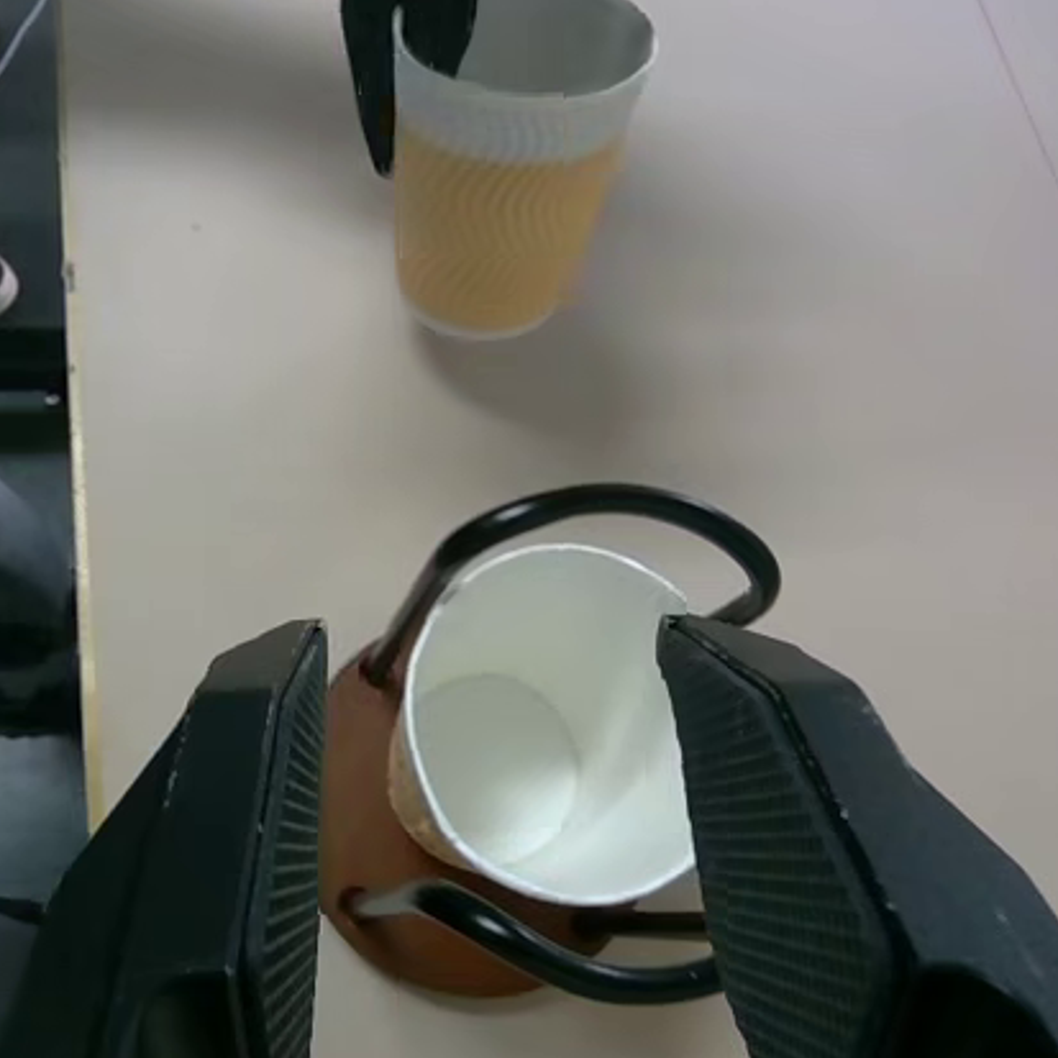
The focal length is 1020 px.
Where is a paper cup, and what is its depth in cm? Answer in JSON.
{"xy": [511, 142], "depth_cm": 26.0}
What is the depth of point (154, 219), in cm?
34.9
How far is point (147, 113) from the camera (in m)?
0.364
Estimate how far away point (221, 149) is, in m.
0.363
